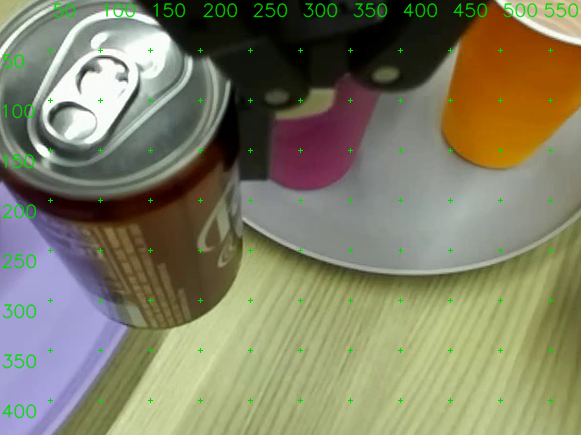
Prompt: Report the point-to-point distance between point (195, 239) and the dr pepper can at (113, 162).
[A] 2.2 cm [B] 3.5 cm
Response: B

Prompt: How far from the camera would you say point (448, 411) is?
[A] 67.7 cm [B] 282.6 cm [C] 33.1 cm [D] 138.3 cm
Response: C

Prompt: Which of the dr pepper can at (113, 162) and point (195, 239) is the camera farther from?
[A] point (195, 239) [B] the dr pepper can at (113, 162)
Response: A

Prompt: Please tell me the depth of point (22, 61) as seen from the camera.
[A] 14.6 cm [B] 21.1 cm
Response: A

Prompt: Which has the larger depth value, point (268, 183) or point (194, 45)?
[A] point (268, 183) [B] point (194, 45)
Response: A

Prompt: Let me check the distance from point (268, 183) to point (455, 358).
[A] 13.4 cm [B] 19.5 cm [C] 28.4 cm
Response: A

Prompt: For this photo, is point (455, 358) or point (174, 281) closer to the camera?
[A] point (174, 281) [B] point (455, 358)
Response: A

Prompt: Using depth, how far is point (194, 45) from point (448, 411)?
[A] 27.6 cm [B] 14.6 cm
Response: A

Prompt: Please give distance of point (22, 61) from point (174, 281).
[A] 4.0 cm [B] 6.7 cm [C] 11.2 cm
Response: B

